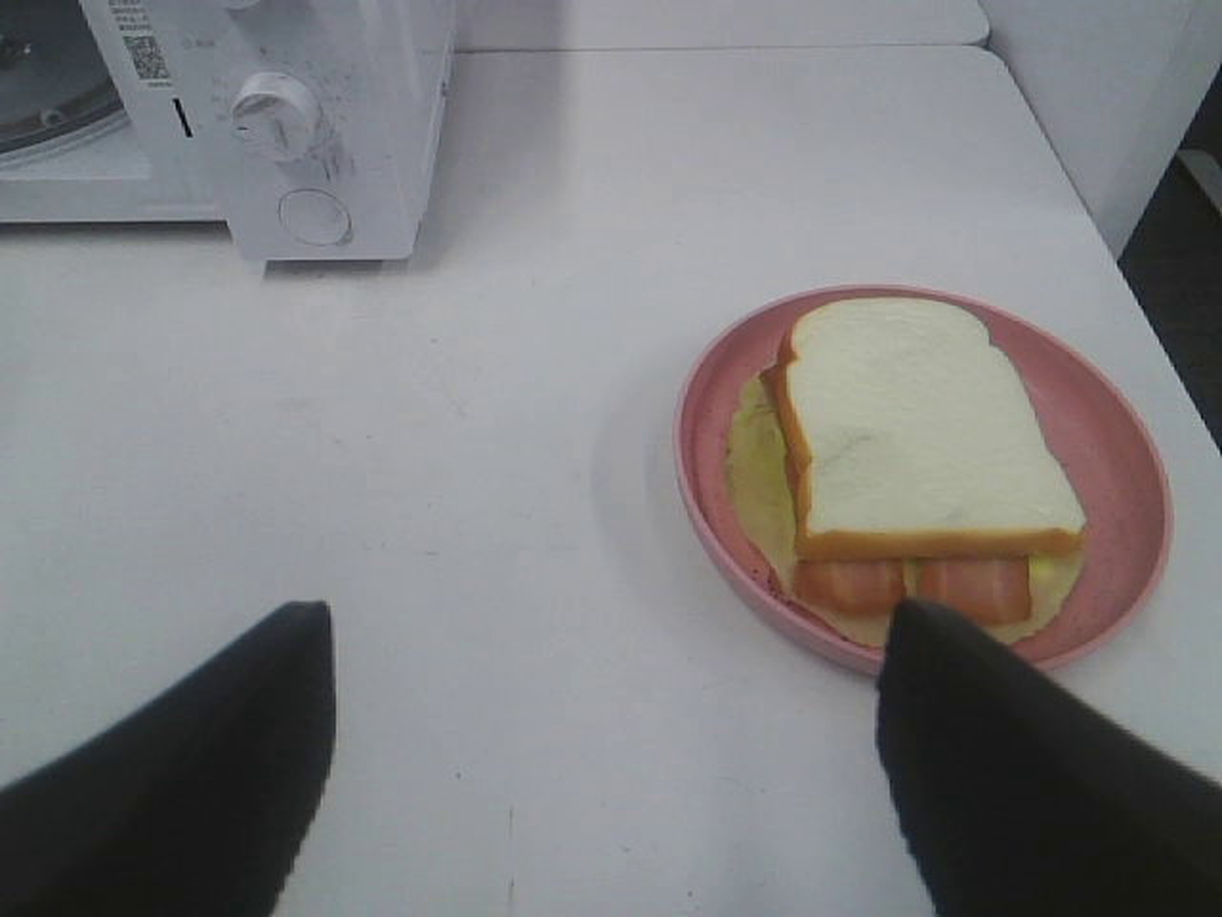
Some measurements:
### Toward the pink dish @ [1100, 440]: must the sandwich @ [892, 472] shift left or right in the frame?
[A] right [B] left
A

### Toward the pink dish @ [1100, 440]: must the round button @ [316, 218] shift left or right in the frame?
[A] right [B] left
A

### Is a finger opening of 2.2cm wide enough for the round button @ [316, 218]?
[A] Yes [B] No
B

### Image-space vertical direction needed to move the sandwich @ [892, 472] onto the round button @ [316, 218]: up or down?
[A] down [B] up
B

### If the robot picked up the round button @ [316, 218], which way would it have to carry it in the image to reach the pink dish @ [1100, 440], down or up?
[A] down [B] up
A

